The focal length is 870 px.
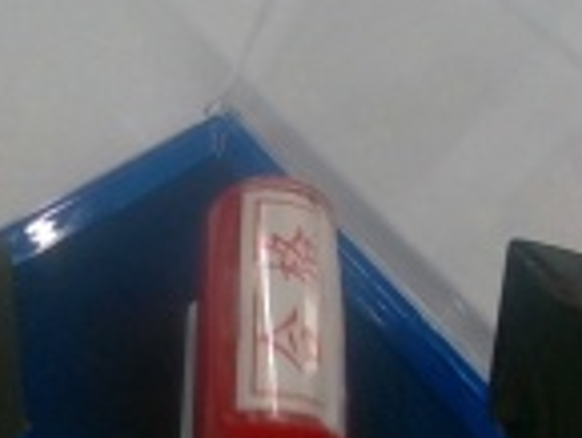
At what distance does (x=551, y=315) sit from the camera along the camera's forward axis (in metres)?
0.094

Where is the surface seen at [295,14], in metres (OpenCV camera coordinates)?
(0.000, -0.055, 0.240)

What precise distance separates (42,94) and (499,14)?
111 millimetres

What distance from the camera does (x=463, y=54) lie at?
0.755 ft

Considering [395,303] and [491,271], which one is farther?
[491,271]

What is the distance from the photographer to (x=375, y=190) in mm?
208

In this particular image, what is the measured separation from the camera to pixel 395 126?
0.719 ft

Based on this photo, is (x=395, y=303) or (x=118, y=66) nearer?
(x=395, y=303)

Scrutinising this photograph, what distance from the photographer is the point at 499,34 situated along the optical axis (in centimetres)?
22.0

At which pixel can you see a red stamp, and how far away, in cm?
(266, 355), 11.3 cm

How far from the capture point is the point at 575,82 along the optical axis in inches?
9.01

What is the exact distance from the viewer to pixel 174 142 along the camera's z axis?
188 millimetres

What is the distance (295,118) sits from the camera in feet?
0.715

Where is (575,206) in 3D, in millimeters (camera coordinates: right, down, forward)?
(64, -2, 210)

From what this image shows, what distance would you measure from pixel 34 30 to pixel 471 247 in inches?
4.92

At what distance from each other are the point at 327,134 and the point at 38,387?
3.83 inches

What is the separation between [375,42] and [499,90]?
0.110 ft
